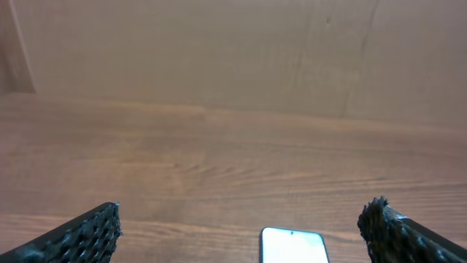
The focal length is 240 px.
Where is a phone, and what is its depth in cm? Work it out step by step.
Position in the image: (290, 245)
Opposite edges: (260, 245), (324, 245)
Apparent size = 324 - 260 = 64 px
Actual size ≈ 7.6 cm
Depth = focal length * actual size / apparent size = 240 * 7.6 / 64 = 28.5 cm
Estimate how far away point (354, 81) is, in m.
0.600
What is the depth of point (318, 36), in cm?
55.5
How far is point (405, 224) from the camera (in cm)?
7.4
